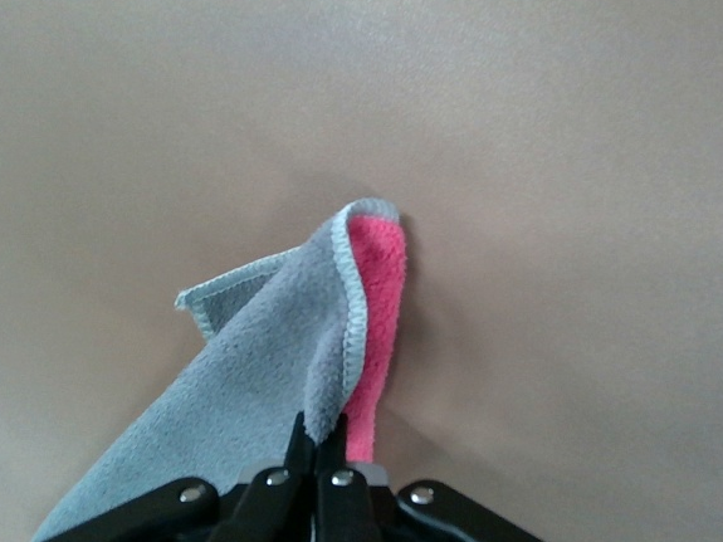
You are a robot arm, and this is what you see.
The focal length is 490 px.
**Question:** does the surface at (50,140) exceed 100 mm in distance from the camera
Yes or no?
**Answer:** yes

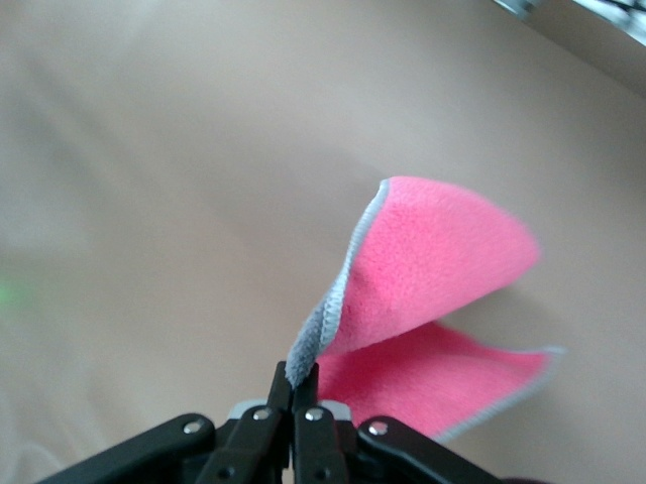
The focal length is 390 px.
**Question:** does the surface at (342,155) exceed 1300 mm in distance from the camera
Yes or no?
**Answer:** no

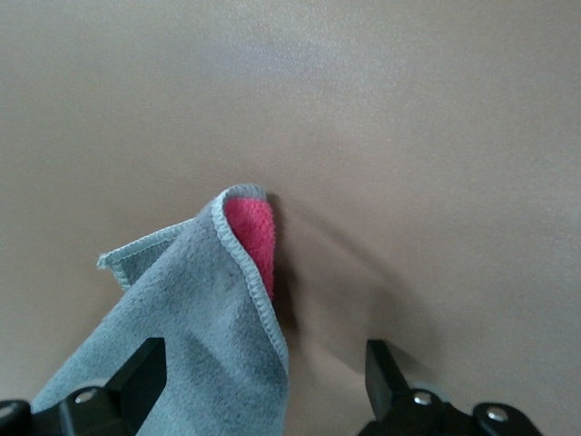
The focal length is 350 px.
**Question:** does the surface at (130,179) exceed 390 mm in distance from the camera
Yes or no?
**Answer:** no

